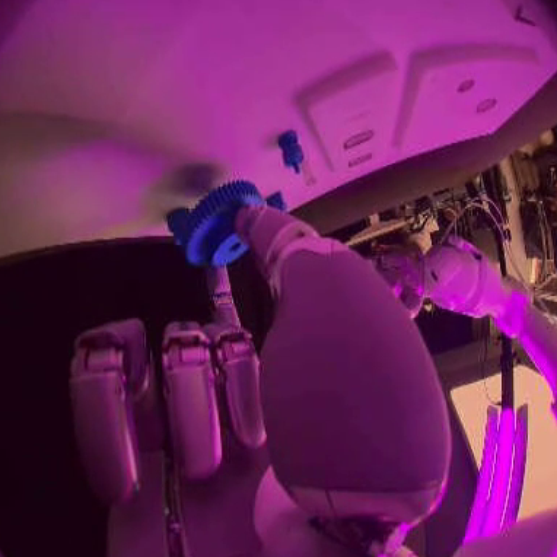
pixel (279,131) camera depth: 11 cm.
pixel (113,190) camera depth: 9 cm.
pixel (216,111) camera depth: 8 cm.
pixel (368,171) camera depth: 21 cm.
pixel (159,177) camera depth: 10 cm.
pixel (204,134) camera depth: 9 cm.
